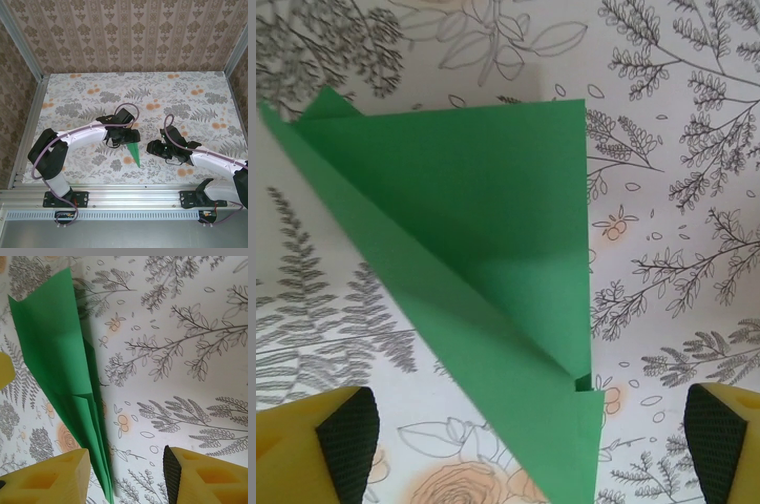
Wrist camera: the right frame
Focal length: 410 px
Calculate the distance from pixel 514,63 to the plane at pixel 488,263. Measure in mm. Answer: 63
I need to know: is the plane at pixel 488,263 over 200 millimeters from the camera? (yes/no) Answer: No.
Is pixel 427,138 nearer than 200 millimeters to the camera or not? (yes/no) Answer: Yes.
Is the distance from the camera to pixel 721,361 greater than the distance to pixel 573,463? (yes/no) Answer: Yes.
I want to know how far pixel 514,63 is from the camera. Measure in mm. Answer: 127
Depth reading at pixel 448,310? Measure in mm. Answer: 132
